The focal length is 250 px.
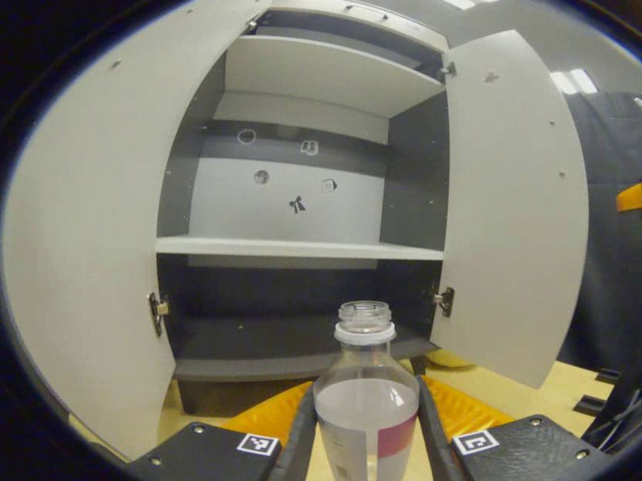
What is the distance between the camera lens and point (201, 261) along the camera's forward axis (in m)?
0.52

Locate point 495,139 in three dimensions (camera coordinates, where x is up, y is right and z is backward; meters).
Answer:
(0.214, 0.294, -0.320)

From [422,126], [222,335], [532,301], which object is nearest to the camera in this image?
[532,301]

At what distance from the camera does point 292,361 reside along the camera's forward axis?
364 mm

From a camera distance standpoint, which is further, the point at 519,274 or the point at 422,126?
the point at 422,126

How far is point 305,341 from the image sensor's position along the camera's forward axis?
440mm

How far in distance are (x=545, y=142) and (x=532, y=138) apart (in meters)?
0.03

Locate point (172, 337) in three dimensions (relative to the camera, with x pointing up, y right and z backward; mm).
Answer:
(-183, -272, -348)

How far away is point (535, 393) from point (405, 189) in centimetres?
68.1

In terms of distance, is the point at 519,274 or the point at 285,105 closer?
the point at 519,274

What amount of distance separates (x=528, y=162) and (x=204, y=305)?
725mm

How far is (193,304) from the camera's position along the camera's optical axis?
1.705 feet

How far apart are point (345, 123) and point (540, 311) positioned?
67.6 cm

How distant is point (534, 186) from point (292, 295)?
1.868 feet

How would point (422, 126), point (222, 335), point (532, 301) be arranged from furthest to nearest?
point (422, 126) → point (222, 335) → point (532, 301)

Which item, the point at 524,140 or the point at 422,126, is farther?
the point at 422,126

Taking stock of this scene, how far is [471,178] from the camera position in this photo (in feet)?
1.25

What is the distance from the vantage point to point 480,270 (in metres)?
0.35

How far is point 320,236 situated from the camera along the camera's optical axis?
0.64m

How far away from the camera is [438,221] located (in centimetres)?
46.4

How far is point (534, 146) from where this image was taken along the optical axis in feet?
0.80

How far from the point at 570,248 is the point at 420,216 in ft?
1.15

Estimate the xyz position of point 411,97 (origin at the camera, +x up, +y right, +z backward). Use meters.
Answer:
(0.441, 0.219, -0.521)
